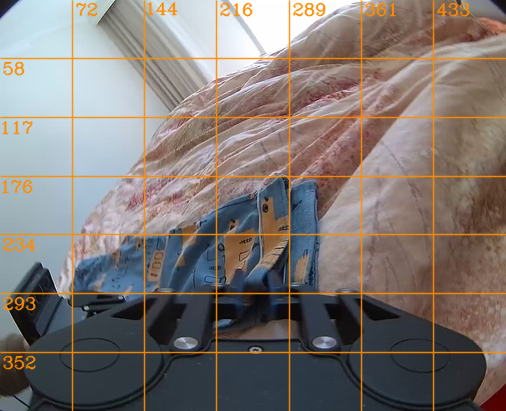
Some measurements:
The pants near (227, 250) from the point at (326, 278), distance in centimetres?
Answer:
I'd say 12.5 cm.
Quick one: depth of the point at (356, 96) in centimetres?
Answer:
27.9 cm, roughly.
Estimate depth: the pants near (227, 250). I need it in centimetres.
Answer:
About 24.0 cm.
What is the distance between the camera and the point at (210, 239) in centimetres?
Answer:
I'd say 26.9 cm.
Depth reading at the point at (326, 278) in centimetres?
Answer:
It's roughly 13.7 cm from the lens.
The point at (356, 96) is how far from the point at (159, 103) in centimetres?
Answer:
Approximately 287.3 cm.
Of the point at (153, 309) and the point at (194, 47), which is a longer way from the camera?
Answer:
The point at (194, 47), by depth.
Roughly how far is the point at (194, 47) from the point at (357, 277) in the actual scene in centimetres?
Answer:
I'd say 278.7 cm.
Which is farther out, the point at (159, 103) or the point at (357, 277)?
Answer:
Farther: the point at (159, 103)
